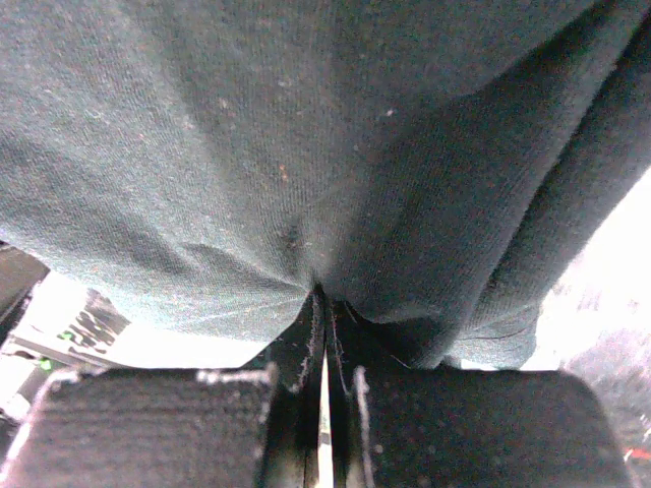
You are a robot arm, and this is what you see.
### what is distance of the spot at pixel x=252, y=148 to the camera
Answer in cm. Just the number.
9.5

### Which of the two, the spot at pixel x=461, y=134 or the spot at pixel x=284, y=219, is further from the camera?
spot at pixel x=284, y=219

### Find the distance between the spot at pixel x=284, y=219 and the spot at pixel x=461, y=134. Answer in cm. Just the number.
5.1

### Find the depth of the spot at pixel x=71, y=327. Answer in cm. Just the number.
36.6

